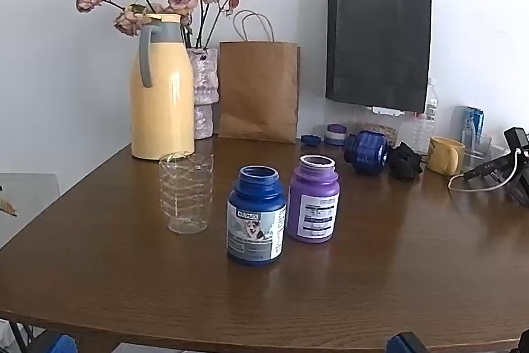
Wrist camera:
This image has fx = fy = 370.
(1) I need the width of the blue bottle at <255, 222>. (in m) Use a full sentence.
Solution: To grasp the blue bottle at <255, 222>, the gripper must open about 0.062 metres.
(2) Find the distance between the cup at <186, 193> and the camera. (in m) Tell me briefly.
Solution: The cup at <186, 193> sits 0.430 metres from the camera.
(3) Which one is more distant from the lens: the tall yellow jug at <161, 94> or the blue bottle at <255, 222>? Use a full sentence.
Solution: Ranking the tall yellow jug at <161, 94> and the blue bottle at <255, 222> by depth, the farther comes out as the tall yellow jug.
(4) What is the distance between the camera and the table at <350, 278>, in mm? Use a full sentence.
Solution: The table at <350, 278> has a depth from the camera of 379 millimetres.
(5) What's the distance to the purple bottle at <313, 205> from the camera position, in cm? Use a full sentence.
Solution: Along the camera's viewing axis, the purple bottle at <313, 205> is 42.0 centimetres out.
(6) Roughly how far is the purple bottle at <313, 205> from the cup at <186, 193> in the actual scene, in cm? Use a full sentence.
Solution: The distance from the purple bottle at <313, 205> to the cup at <186, 193> is 15.1 centimetres.
